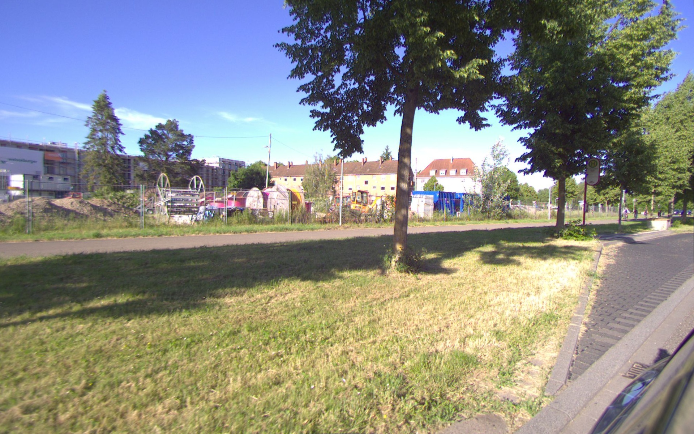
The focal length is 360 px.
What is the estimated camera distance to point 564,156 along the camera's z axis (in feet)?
46.5

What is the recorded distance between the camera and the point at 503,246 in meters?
11.7

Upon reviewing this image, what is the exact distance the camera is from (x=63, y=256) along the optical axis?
26.8ft

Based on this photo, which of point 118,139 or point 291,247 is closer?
point 291,247

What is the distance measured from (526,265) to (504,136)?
95.2ft

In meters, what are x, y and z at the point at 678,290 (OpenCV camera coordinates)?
(6.08, 1.35, 6.48)

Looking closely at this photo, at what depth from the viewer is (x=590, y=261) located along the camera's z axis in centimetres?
873

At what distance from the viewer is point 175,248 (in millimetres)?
9833

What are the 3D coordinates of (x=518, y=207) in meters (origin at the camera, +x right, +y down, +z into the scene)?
(20.09, -0.57, 40.94)

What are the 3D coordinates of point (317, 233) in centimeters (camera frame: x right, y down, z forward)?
(-109, 87, 1547)

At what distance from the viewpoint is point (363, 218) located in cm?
2267

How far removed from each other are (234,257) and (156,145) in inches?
2610

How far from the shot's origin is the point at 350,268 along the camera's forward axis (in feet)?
27.3

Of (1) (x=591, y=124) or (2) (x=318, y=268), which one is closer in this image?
(2) (x=318, y=268)

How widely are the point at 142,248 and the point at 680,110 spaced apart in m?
43.6

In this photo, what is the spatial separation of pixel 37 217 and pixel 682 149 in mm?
38878

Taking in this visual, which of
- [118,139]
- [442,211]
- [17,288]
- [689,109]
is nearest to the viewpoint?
[17,288]

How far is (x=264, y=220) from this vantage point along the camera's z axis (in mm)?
18432

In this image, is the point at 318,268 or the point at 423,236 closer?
the point at 318,268

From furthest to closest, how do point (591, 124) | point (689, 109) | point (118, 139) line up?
point (118, 139)
point (689, 109)
point (591, 124)

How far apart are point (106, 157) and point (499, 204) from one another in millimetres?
61223

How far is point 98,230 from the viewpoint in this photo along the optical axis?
1259 cm

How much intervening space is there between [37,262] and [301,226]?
36.3 feet
